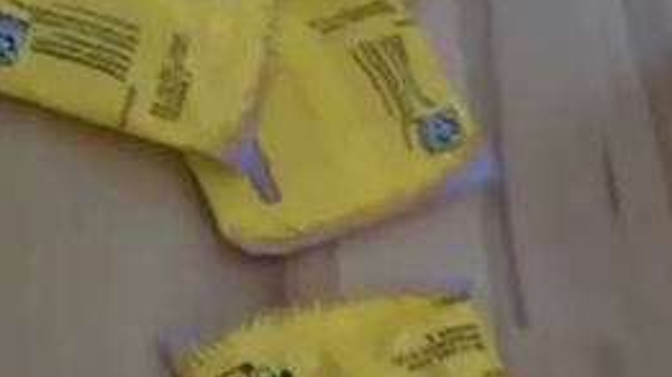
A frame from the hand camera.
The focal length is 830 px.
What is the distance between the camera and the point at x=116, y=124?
About 18.0 centimetres.

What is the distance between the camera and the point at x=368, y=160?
About 20.9 centimetres.

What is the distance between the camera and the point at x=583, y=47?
About 29.1 centimetres.

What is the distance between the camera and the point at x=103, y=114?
About 17.9 centimetres.

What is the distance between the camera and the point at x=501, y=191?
About 24.0 centimetres.

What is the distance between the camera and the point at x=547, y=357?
About 21.8 centimetres.

